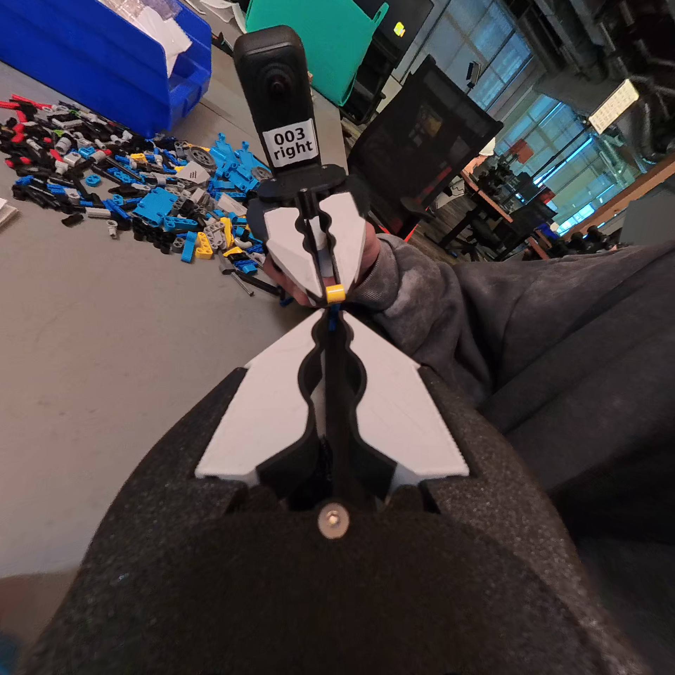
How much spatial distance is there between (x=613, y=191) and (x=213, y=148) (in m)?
6.973

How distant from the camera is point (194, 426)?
73mm

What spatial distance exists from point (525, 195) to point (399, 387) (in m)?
4.639

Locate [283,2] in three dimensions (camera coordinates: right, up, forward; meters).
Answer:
(-0.175, 1.083, 0.915)

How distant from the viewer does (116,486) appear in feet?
0.521

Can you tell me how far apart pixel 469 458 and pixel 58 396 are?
22.0 centimetres

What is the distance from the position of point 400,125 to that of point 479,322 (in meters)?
1.199

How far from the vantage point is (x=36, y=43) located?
27.4 centimetres

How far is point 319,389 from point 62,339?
19.3 cm

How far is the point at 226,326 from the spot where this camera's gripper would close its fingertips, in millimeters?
147

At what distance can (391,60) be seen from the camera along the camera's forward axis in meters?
2.486

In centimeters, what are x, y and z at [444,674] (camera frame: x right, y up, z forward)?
(1.4, -4.4, 3.7)

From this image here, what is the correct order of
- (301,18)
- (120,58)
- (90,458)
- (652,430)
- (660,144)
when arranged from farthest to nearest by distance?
1. (660,144)
2. (301,18)
3. (120,58)
4. (652,430)
5. (90,458)

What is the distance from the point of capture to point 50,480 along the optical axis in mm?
146

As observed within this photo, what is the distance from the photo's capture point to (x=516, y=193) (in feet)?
11.486

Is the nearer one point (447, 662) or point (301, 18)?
point (447, 662)

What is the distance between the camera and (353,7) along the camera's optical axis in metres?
0.937

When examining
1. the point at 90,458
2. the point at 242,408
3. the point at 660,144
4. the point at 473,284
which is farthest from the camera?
the point at 660,144

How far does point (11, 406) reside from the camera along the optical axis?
0.503ft

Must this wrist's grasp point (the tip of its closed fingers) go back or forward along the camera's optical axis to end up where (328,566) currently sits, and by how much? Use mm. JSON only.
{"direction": "back", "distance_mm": 107}

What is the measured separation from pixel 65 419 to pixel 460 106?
147.7 cm

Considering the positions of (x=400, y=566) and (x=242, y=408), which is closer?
(x=400, y=566)

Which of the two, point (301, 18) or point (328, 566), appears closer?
point (328, 566)

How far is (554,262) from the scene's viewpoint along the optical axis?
0.378 metres

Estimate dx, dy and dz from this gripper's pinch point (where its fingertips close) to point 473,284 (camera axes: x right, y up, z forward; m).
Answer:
(0.193, 0.061, 0.249)

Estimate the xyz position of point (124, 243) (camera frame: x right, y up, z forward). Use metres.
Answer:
(-0.187, 0.083, 0.249)

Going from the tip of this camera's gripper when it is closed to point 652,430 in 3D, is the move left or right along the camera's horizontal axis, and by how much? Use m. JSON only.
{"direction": "right", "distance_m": 0.253}
